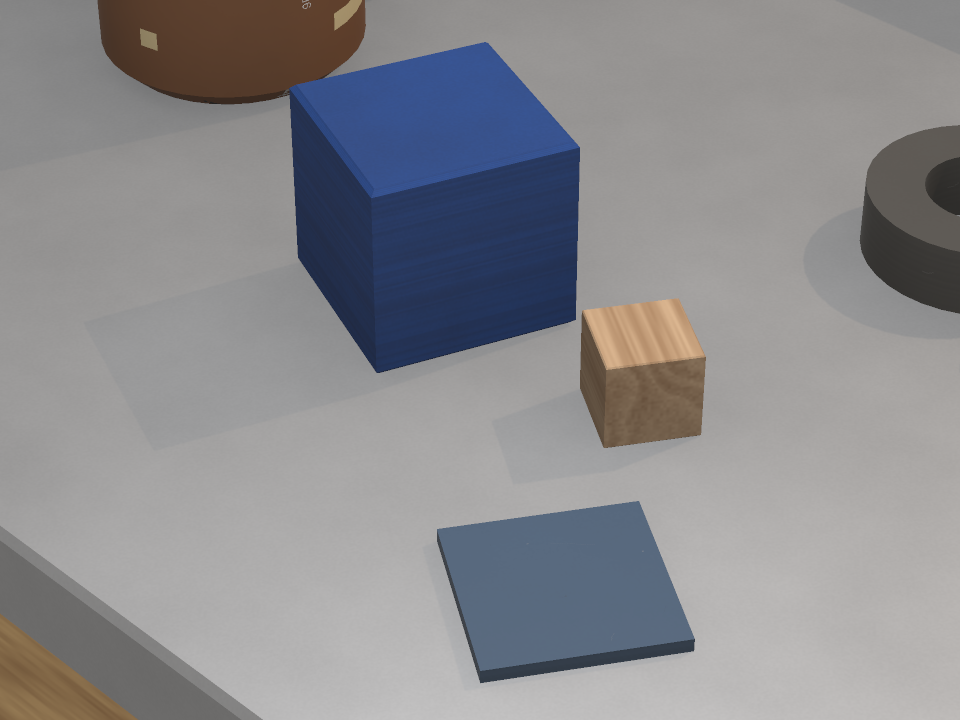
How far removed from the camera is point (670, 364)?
63.5 cm

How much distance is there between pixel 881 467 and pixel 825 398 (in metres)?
0.03

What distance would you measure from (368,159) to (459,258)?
34 mm

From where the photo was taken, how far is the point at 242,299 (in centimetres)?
69.7

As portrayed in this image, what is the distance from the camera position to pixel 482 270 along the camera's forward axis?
2.180 feet

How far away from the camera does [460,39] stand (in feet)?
2.64

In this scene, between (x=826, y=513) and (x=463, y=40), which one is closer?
(x=826, y=513)

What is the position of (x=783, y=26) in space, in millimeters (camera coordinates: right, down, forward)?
(92, -101, 810)

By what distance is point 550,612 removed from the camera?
59.5cm

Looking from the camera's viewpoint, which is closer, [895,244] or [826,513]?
[826,513]

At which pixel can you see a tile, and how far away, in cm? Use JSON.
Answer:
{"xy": [563, 591], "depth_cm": 60.0}

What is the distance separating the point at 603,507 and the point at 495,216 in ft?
0.27

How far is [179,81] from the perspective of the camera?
2.509 feet

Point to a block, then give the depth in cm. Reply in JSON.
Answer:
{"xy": [435, 204], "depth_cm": 64.6}

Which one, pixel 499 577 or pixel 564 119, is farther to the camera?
pixel 564 119

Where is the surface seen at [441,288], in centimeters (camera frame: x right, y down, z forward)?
(-1.0, -1.8, 66.2)

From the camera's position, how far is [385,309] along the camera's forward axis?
0.66 metres

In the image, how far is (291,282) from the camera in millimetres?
703

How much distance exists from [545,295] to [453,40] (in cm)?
15.1
